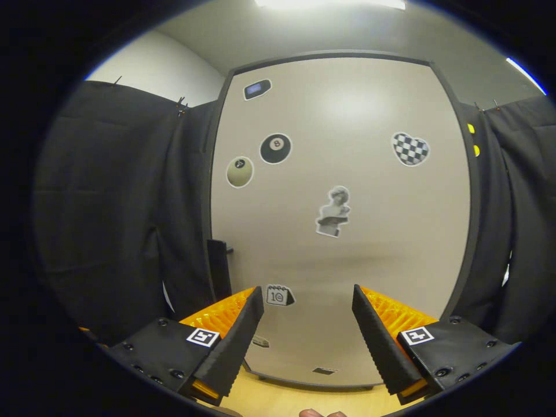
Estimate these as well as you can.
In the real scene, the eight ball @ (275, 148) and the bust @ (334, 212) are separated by 0.121 m, point to point.
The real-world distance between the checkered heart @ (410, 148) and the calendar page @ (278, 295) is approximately 0.281 m.
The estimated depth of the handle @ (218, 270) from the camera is 0.226 m.
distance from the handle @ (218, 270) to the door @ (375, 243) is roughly 0.202 m
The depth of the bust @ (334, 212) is 0.207 m.
